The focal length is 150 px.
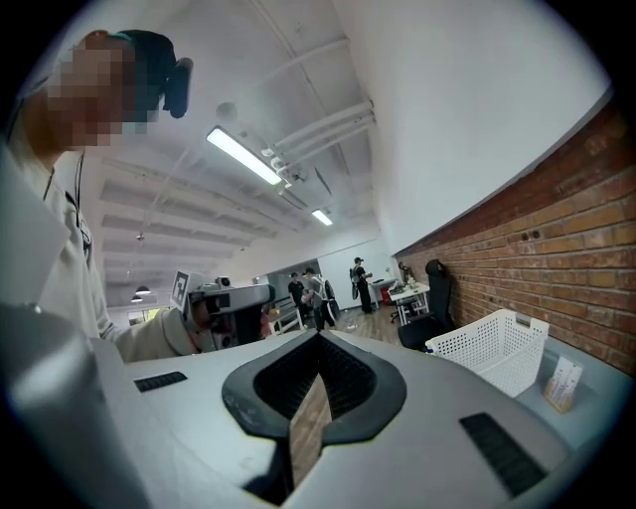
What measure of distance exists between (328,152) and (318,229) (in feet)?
10.718

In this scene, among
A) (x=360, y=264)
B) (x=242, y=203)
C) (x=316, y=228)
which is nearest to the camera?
(x=242, y=203)

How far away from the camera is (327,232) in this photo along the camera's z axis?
5199mm

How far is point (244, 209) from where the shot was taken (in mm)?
3281

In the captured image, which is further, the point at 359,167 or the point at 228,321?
the point at 359,167

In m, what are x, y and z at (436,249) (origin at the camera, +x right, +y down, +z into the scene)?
(1.306, -0.080, 1.403)

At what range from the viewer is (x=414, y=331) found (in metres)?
1.382

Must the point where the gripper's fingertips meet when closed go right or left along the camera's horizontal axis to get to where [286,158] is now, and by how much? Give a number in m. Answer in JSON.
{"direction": "left", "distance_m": 0.378}

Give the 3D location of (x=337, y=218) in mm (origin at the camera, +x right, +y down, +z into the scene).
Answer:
(658, -1322, 5088)

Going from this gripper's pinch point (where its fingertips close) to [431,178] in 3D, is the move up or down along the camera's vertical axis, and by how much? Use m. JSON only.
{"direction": "up", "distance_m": 0.596}

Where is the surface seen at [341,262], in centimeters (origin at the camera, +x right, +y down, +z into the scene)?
(77.7, 22.9, 502.8)

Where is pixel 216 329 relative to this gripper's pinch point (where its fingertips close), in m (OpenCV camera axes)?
(-0.160, 0.067, 0.096)

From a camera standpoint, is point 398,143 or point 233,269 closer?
point 398,143

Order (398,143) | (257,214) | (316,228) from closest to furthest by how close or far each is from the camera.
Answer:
(398,143) < (257,214) < (316,228)

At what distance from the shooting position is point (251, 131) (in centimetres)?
149.9

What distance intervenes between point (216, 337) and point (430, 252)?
2.104 metres

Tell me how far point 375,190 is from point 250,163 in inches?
107.45

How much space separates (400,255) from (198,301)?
4.019 metres

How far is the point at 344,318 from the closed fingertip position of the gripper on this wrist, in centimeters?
454.3

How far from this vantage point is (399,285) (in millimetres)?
2315

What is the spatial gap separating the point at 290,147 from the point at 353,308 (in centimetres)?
467.5

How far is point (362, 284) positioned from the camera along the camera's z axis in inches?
169.38

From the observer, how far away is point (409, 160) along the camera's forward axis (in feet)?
3.361

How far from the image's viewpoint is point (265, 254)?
5780mm

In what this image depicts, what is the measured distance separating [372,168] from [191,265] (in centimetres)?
673.5

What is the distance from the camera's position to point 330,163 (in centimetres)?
237.3

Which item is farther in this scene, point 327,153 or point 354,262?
point 354,262
